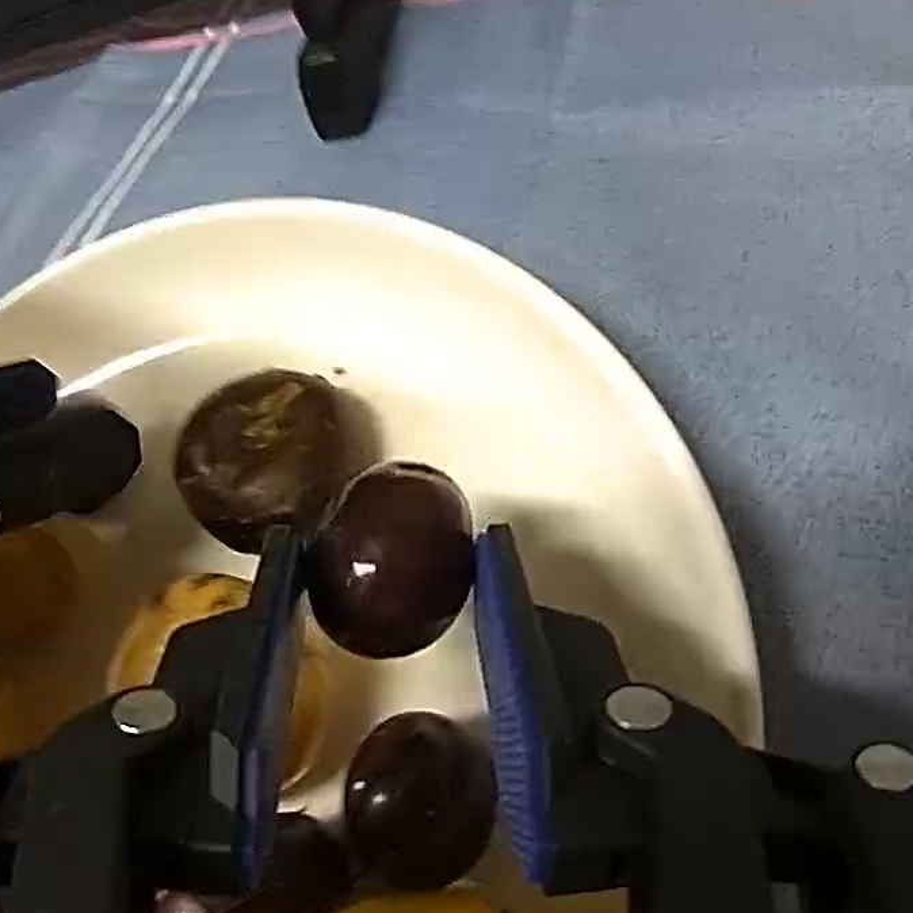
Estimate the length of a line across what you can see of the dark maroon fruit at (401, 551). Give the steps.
Physical size ≈ 3.0 cm
Edge pixels: (340, 643), (449, 480)
Apparent size = √((449 − 340)² + (643 − 480)²) = 196 px
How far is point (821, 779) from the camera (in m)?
0.068
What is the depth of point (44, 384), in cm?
19.3
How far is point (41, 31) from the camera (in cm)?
35.7
